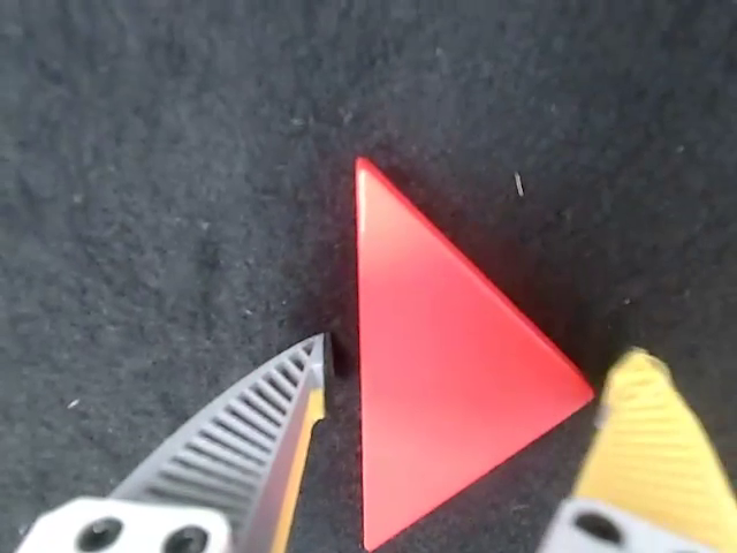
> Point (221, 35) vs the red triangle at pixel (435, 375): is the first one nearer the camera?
yep
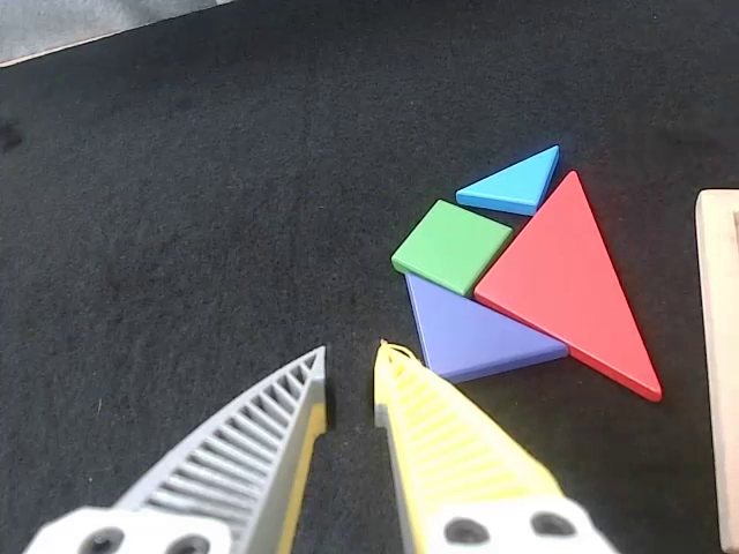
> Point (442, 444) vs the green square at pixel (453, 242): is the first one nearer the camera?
yep
